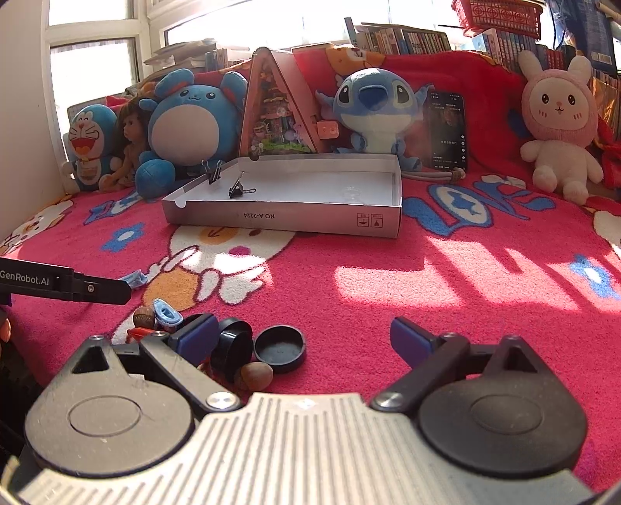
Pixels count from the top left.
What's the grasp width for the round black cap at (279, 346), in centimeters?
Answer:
Close to 3 centimeters.
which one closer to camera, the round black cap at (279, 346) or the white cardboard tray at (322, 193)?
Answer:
The round black cap is nearer.
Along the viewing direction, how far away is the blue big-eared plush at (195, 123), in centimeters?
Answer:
Somewhere near 49 centimeters.
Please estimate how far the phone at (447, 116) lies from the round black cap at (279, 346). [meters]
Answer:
It comes to 0.51 meters.
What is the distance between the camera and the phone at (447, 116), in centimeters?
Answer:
Depth: 46 centimeters.
